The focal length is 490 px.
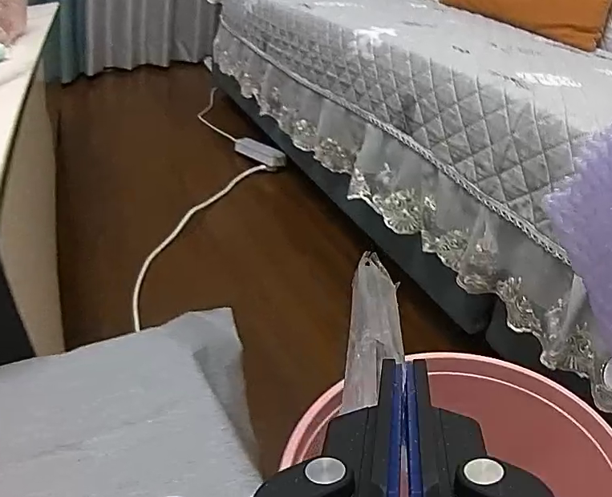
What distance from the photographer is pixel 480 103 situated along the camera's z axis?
570 mm

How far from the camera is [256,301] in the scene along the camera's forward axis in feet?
2.711

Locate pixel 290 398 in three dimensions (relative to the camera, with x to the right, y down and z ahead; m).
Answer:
(-0.026, 0.206, 0.667)

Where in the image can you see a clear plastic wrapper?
[374, 325]

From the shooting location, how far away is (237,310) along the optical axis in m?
0.808

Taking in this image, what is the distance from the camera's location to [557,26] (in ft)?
3.189

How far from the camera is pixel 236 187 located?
1.146 meters

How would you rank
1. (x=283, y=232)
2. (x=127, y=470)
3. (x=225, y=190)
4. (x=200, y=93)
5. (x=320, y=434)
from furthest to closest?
(x=200, y=93), (x=225, y=190), (x=283, y=232), (x=320, y=434), (x=127, y=470)

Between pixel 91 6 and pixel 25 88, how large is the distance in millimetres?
1572

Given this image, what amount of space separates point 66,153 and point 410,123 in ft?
3.347

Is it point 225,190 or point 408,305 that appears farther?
point 225,190

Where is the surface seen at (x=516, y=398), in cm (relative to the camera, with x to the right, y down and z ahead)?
(16.5, 12.2, 35.7)

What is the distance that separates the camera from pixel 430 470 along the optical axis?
0.266 feet

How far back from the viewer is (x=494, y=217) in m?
0.584

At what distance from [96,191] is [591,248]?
3.638 ft

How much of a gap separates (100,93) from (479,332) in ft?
5.310

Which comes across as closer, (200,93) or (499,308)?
(499,308)

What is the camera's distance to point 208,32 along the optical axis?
2000mm
